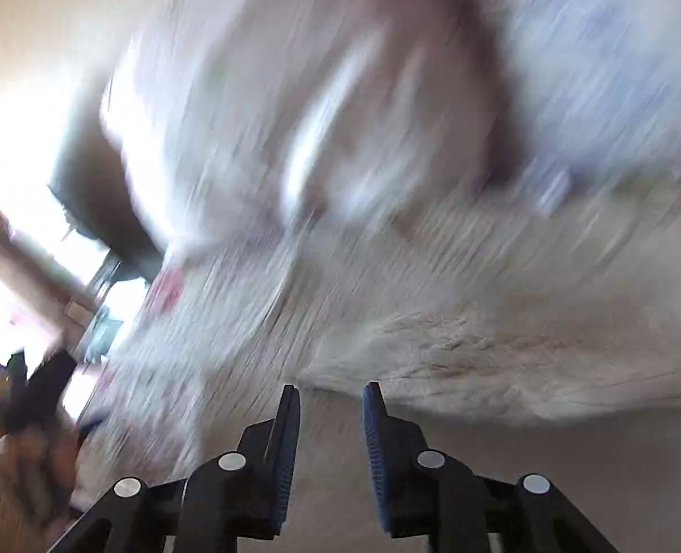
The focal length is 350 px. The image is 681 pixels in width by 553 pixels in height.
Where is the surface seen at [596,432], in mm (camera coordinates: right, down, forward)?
(121, 69, 118)

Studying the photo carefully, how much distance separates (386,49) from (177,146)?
24.1 centimetres

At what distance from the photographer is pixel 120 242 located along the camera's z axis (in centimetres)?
80.6

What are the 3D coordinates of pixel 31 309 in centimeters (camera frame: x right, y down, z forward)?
(-250.5, 18.5, 199.6)

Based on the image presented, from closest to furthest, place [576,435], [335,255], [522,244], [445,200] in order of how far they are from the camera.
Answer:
1. [576,435]
2. [522,244]
3. [445,200]
4. [335,255]

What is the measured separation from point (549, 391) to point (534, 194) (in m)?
0.149

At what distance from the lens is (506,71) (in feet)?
0.673

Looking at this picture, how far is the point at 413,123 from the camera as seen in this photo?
0.777ft

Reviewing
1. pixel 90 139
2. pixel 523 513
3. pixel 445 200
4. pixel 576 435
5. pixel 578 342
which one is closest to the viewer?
pixel 523 513

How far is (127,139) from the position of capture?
0.399 metres

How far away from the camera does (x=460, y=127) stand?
23.2 cm

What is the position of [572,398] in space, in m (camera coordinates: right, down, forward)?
(0.115, 0.056, 0.135)

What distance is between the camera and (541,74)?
0.189 metres

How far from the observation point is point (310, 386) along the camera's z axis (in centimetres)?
23.1

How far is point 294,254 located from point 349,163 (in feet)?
0.359

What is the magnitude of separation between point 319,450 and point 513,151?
0.871 ft

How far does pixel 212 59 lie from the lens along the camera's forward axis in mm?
239

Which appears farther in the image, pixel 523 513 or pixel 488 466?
pixel 488 466

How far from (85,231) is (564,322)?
99.6cm

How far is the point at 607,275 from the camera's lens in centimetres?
16.2

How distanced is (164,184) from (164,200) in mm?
30

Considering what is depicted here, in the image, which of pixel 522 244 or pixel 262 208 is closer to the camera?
pixel 522 244

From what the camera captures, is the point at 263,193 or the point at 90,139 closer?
the point at 263,193
